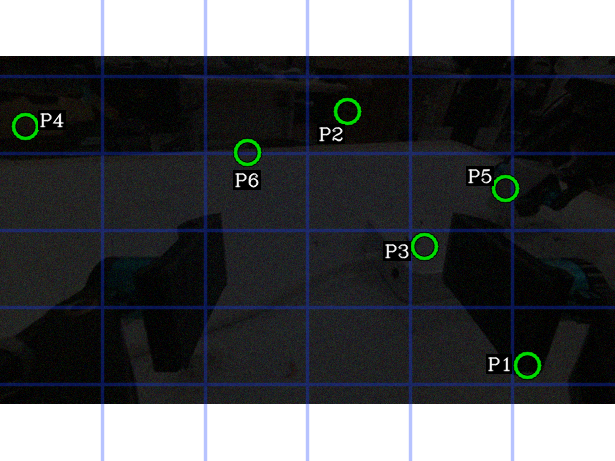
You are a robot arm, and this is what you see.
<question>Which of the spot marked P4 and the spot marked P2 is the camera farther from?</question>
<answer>The spot marked P2</answer>
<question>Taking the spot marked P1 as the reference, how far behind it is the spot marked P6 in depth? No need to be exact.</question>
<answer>Approximately 424 mm</answer>
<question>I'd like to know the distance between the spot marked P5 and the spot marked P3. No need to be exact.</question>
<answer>Approximately 113 mm</answer>
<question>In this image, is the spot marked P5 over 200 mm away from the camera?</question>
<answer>Yes</answer>
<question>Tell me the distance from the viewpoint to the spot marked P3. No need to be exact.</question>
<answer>Approximately 266 mm</answer>
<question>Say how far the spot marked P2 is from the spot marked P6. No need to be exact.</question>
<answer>Approximately 2285 mm</answer>
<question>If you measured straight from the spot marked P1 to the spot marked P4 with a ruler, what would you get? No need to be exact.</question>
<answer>Approximately 2579 mm</answer>
